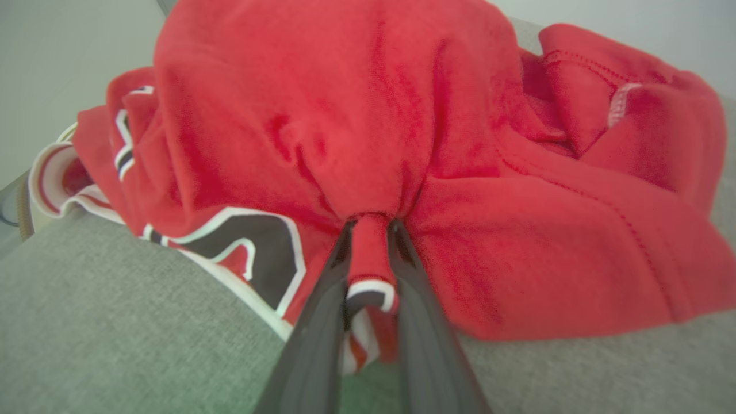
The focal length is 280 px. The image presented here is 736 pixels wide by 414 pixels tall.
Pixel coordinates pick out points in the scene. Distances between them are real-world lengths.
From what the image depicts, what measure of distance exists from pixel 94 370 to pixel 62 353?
14mm

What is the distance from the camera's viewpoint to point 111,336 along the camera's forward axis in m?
0.082

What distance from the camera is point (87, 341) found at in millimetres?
80

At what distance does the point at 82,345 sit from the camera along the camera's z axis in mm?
80

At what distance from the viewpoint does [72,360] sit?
0.078 meters

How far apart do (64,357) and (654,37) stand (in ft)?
1.597

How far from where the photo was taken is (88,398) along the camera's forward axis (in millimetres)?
73

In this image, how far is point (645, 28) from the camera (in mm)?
268

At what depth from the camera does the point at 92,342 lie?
0.264ft

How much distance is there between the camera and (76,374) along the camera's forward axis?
76 millimetres

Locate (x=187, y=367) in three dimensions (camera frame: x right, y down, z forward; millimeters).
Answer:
(-52, 42, 78)

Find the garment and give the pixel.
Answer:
(402, 126)

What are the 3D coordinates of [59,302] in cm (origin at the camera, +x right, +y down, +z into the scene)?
(-10.3, 2.7, 8.7)
